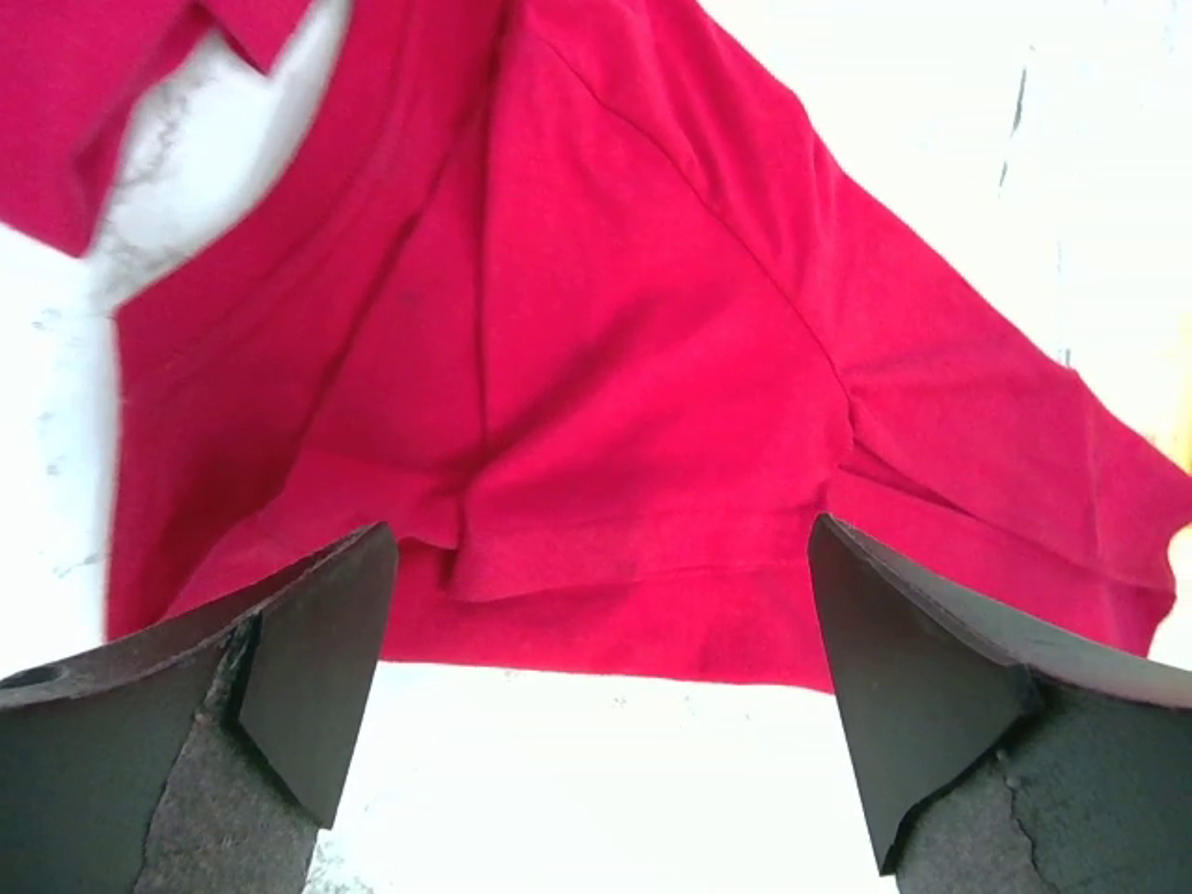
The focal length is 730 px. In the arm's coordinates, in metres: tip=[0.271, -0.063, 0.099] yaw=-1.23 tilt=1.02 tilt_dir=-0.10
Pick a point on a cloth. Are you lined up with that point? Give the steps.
Cloth: pixel (565, 311)
Spot straight below the gripper: (453, 514)
Offset right in the image: about 0.038 m
Offset up in the image: about 0.063 m
Image right, in the arm's axes = (cos(yaw), sin(yaw)) = (cos(-1.23), sin(-1.23)) = (0.334, -0.942)
Image up, in the arm's axes = (-sin(yaw), cos(yaw)) = (0.942, 0.334)
Move = offset right * image right + offset up * image up = 0.038 * (0.334, -0.942) + 0.063 * (0.942, 0.334) = (0.072, -0.015) m
Target = tip + move = (0.271, -0.063) + (0.072, -0.015) = (0.343, -0.078) m
Length of the move = sqrt(0.072^2 + (-0.015)^2) = 0.074 m
Lined up (within 0.02 m)? 0.074 >= 0.02, so no
